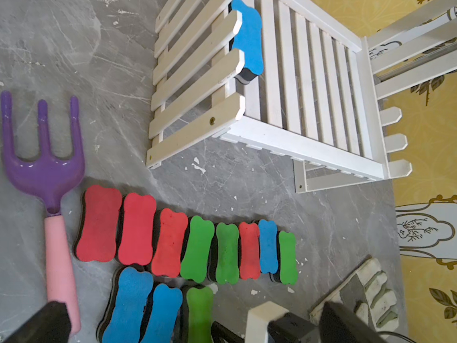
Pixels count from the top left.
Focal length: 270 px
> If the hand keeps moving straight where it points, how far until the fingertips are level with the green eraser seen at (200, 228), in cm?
20.8 cm
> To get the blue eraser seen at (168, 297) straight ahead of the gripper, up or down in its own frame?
down
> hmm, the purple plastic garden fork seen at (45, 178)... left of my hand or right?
left
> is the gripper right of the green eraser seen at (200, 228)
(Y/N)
N
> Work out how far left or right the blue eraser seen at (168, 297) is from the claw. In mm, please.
left 23 mm
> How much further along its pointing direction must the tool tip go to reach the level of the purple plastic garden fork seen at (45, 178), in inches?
6.7 in
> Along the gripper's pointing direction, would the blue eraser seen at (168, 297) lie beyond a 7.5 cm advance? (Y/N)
Y
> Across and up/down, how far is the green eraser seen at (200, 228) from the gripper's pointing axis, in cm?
right 1.4 cm, down 13.3 cm
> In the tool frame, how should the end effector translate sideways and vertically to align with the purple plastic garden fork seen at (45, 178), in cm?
left 14.3 cm, down 4.3 cm
